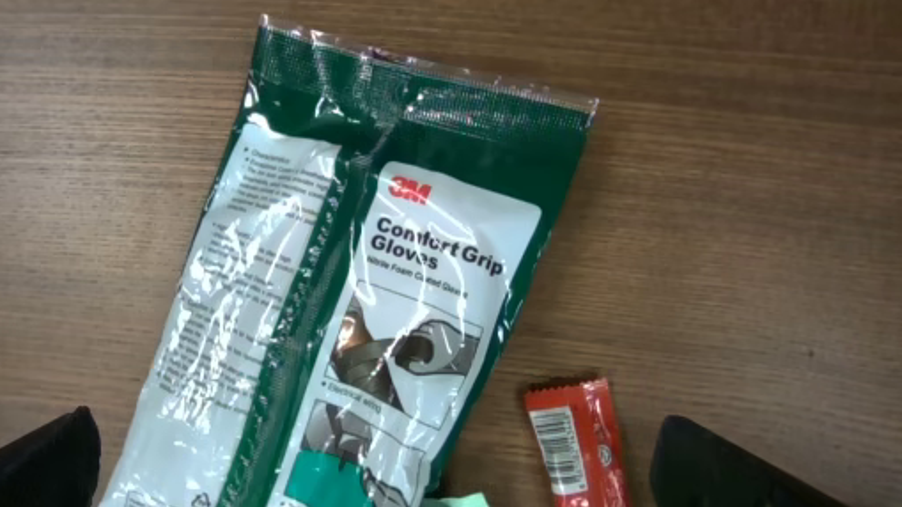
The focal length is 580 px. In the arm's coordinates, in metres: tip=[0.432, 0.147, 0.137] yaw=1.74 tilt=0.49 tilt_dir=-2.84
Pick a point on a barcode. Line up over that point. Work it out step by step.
Barcode: pixel (552, 421)
Going straight down, the gripper lands at: (397, 347)
Error right in the picture ≈ 0.060 m
Error up in the picture ≈ -0.030 m
Picture right, in the arm's axes = (cos(yaw), sin(yaw)) = (cos(1.74), sin(1.74)) = (-0.168, 0.986)
Picture up, in the arm's axes = (-sin(yaw), cos(yaw)) = (-0.986, -0.168)
Move = error right · picture right + error up · picture up = 0.060 · (-0.168, 0.986) + (-0.030) · (-0.986, -0.168) = (0.019, 0.064) m
New position = tip + move = (0.432, 0.147) + (0.019, 0.064) = (0.451, 0.211) m
Length of the move = √(0.019² + 0.064²) = 0.067 m
Already lined up (within 0.02 m)? 0.067 ≥ 0.02, so no
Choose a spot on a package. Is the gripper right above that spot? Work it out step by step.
Package: pixel (387, 197)
Going straight down, the gripper lands at: (397, 347)
Error right in the picture ≈ -0.004 m
Error up in the picture ≈ 0.054 m
Picture right, in the arm's axes = (cos(yaw), sin(yaw)) = (cos(1.74), sin(1.74)) = (-0.168, 0.986)
Picture up, in the arm's axes = (-sin(yaw), cos(yaw)) = (-0.986, -0.168)
Move = error right · picture right + error up · picture up = -0.004 · (-0.168, 0.986) + 0.054 · (-0.986, -0.168) = (-0.053, -0.013) m
New position = tip + move = (0.432, 0.147) + (-0.053, -0.013) = (0.379, 0.134) m
Length of the move = √((-0.053)² + (-0.013)²) = 0.055 m
Lined up (within 0.02 m)? 0.055 ≥ 0.02, so no
